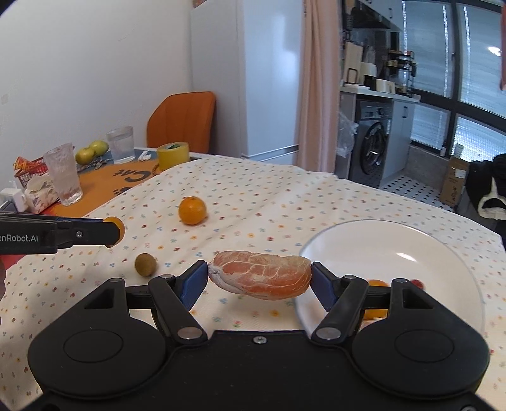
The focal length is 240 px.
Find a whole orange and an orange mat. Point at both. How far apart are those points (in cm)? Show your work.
Whole orange: pixel (191, 210), depth ≈ 32.0 cm
Orange mat: pixel (126, 177), depth ≈ 50.7 cm
Offset across the image ≈ 24.4 cm
Depth offset = 50.7 - 32.0 = 18.7 cm
Straight-line distance = √(offset across the image² + depth offset²) = √(24.4² + 18.7²) = 30.7 cm
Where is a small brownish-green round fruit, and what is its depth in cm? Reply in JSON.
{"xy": [145, 264], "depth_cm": 23.9}
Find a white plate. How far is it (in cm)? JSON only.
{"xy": [395, 240], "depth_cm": 24.9}
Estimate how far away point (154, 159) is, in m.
0.61
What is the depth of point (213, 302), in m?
0.22
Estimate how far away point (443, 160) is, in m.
1.87
